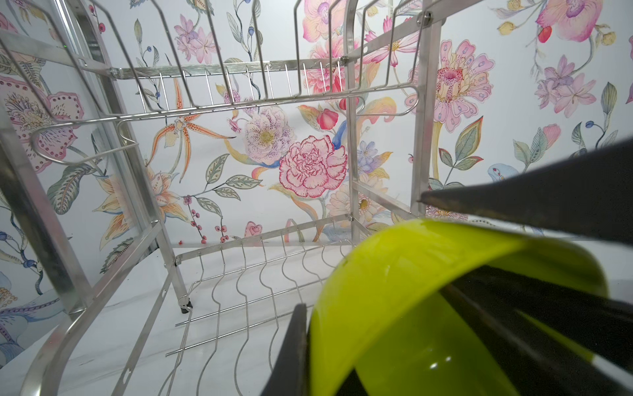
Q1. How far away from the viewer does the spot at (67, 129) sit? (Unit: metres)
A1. 0.441 m.

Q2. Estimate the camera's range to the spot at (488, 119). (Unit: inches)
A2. 16.9 in.

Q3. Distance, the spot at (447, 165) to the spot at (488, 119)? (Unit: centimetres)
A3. 10.4 cm.

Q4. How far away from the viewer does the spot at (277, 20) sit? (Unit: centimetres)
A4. 42.0 cm.

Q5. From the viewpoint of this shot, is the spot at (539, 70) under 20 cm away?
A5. No.

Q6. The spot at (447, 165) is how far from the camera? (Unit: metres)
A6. 0.466 m.

